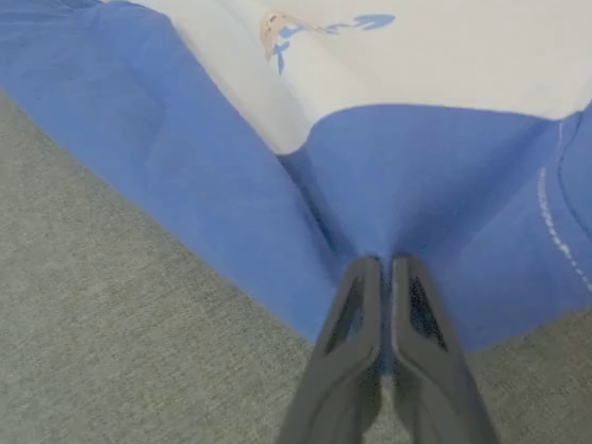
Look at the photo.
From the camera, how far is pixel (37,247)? Roughly 21.6 centimetres from the viewpoint.
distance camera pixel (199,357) Estimated at 16.6 centimetres.
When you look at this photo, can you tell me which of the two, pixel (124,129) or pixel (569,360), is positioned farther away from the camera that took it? It would be pixel (124,129).
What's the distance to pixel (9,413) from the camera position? 17.5 centimetres from the camera.
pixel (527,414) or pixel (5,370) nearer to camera The closer one is pixel (527,414).
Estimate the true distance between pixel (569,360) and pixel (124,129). ~16.4 centimetres
